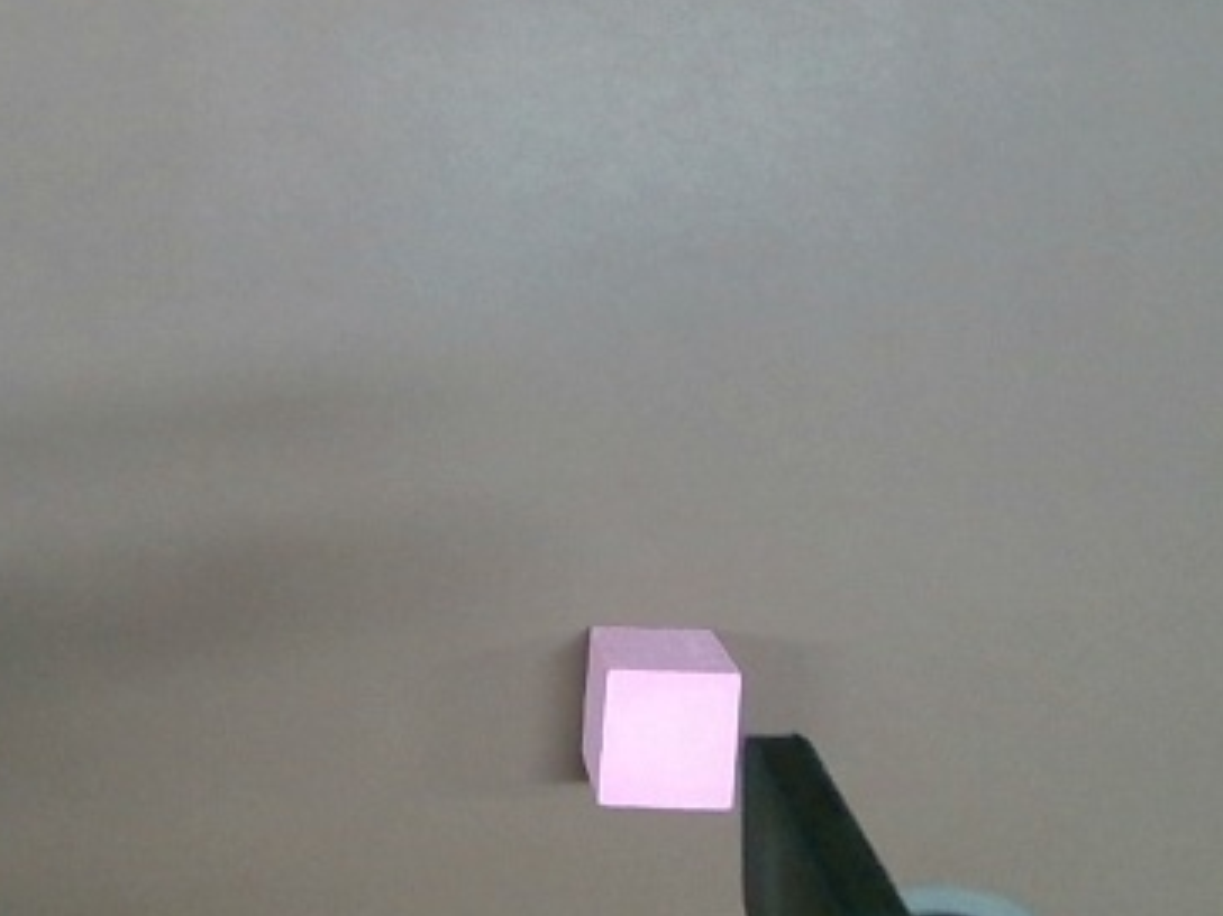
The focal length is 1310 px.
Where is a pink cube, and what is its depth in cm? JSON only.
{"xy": [662, 718], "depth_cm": 56.8}
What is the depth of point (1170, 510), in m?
0.626
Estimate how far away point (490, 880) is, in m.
0.631
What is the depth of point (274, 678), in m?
0.623
